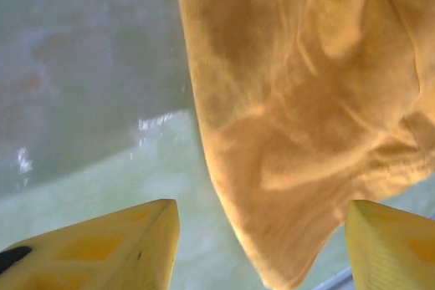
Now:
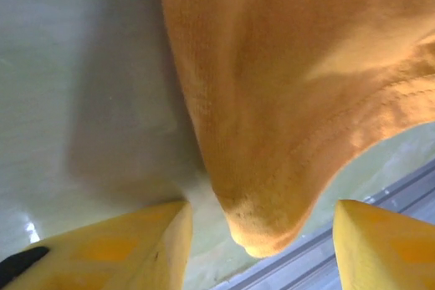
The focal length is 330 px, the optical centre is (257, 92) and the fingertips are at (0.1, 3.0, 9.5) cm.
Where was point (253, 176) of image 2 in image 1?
[265, 248]
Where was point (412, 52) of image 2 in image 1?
[364, 155]
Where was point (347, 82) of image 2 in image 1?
[322, 182]
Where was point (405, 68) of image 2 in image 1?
[362, 165]
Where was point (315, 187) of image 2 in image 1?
[313, 250]
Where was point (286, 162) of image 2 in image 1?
[287, 236]
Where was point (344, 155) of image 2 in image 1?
[331, 224]
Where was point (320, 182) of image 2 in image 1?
[317, 246]
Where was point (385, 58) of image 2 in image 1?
[344, 163]
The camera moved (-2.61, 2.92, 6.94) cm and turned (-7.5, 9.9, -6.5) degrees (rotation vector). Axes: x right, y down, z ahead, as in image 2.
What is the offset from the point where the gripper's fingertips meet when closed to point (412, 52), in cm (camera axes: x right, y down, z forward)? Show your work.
Match in image 1: (364, 155)
Lens distortion: small
Without the rotation = (364, 155) rotated by (7.5, -9.9, 6.5) degrees = (298, 117)
Parallax in x = 298 - 412 = -114 px
Pixels from centre = 298 - 257 = 41 px
Depth = (focal length * move right - pixels from centre * move ahead) / parallax = (330 * (-2.61) - 41 * 6.94) / (-114) = (-861.3 - 284.54) / (-114) = -1145.84 / (-114) = 10.1 cm
Right of the camera = (x - centre x) * depth / focal length = (412 - 257) * 10.1 / 330 = 4.7 cm
Down from the camera = (y - centre y) * depth / focal length = (52 - 92) * 10.1 / 330 = -1.2 cm
Offset = (right, down, depth) - fingertips = (4.7, -1.2, 10.1) - (0.1, 3.0, 9.5) = (4.6, -4.2, 0.6) cm
Between the fingers? no
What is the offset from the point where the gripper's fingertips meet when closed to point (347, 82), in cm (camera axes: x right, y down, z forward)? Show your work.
Match in image 1: (322, 182)
Lens distortion: small
Without the rotation = (322, 182) rotated by (7.5, -9.9, 6.5) degrees = (256, 139)
Parallax in x = 256 - 347 = -91 px
Pixels from centre = 256 - 257 = -1 px
Depth = (focal length * move right - pixels from centre * move ahead) / parallax = (330 * (-2.61) - (-1) * 6.94) / (-91) = (-861.3 - (-6.94)) / (-91) = -854.36 / (-91) = 9.4 cm
Right of the camera = (x - centre x) * depth / focal length = (347 - 257) * 9.4 / 330 = 2.6 cm
Down from the camera = (y - centre y) * depth / focal length = (82 - 92) * 9.4 / 330 = -0.3 cm
Offset = (right, down, depth) - fingertips = (2.6, -0.3, 9.4) - (0.1, 3.0, 9.5) = (2.5, -3.3, -0.1) cm
Between the fingers? no
